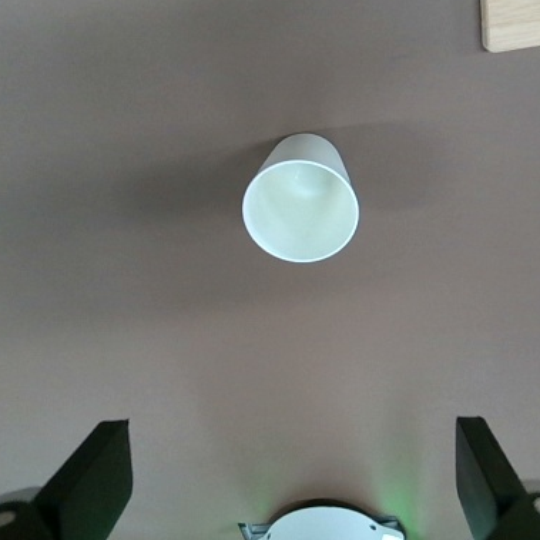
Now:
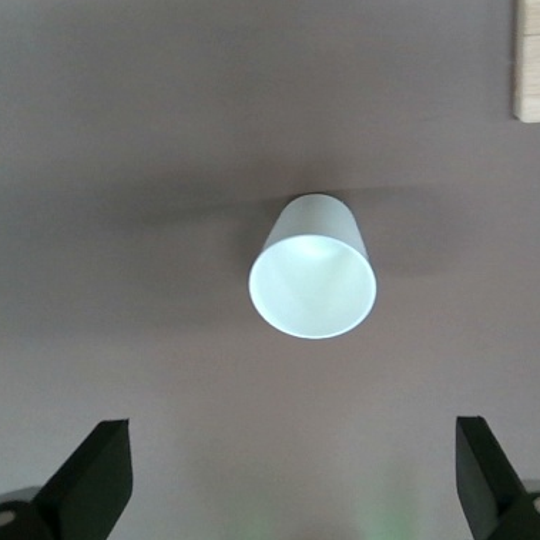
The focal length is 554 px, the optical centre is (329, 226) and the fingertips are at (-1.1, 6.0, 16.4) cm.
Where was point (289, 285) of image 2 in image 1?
[281, 218]
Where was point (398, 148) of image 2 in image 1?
[376, 86]
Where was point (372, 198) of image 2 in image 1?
[355, 135]
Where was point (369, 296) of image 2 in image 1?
[354, 217]
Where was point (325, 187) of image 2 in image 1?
[310, 127]
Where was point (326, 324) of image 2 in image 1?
[317, 249]
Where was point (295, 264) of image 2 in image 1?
[286, 200]
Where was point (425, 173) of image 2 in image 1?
[402, 107]
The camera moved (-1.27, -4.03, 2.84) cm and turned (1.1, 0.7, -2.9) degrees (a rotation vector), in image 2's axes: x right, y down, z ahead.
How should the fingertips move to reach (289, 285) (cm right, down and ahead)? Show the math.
Same point in image 1: (281, 218)
Lens distortion: small
Corrected for the turn = (281, 218) rotated by (-1.1, -0.7, 2.9) degrees = (274, 226)
Disparity in y = 226 - 285 = -59 px
Pixels from centre = 226 - 226 = 0 px
Depth = (focal length * move down - pixels from centre * move ahead) / disparity = (554 * (-4.03) - 0 * 2.84) / (-59) = (-2232.62 - 0) / (-59) = -2232.62 / (-59) = 37.8 cm
Right of the camera = (x - centre x) * depth / focal length = (289 - 329) * 37.8 / 554 = -2.7 cm
Down from the camera = (y - centre y) * depth / focal length = (285 - 226) * 37.8 / 554 = 4.0 cm
Offset = (right, down, depth) - fingertips = (-2.7, 4.0, 37.8) - (-1.1, 6.0, 16.4) = (-1.6, -2.0, 21.4) cm
Between the fingers? no
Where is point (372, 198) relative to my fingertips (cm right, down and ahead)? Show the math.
Same point in image 1: (355, 135)
Lens distortion: small
Corrected for the turn = (355, 135) rotated by (-1.1, -0.7, 2.9) degrees = (352, 147)
Disparity in y = 147 - 198 = -51 px
Pixels from centre = 147 - 226 = -79 px
Depth = (focal length * move down - pixels from centre * move ahead) / disparity = (554 * (-4.03) - (-79) * 2.84) / (-51) = (-2232.62 - (-224.36)) / (-51) = -2008.26 / (-51) = 39.4 cm
Right of the camera = (x - centre x) * depth / focal length = (372 - 329) * 39.4 / 554 = 3.1 cm
Down from the camera = (y - centre y) * depth / focal length = (198 - 226) * 39.4 / 554 = -2.0 cm
Offset = (right, down, depth) - fingertips = (3.1, -2.0, 39.4) - (-1.1, 6.0, 16.4) = (4.2, -8.0, 23.0) cm
Between the fingers? no
